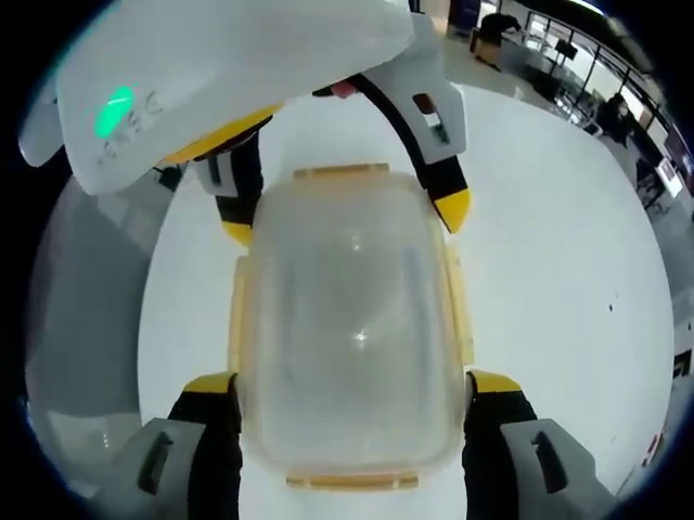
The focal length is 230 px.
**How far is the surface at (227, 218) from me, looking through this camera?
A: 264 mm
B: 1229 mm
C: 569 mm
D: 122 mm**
D

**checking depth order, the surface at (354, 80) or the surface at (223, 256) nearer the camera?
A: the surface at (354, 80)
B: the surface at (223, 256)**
A

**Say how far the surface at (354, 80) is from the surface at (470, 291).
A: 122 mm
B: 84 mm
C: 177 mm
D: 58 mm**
C

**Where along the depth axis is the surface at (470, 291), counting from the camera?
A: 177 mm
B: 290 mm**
A

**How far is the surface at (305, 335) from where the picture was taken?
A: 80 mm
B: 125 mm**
B

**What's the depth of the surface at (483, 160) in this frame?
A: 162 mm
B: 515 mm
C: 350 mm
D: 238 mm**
D

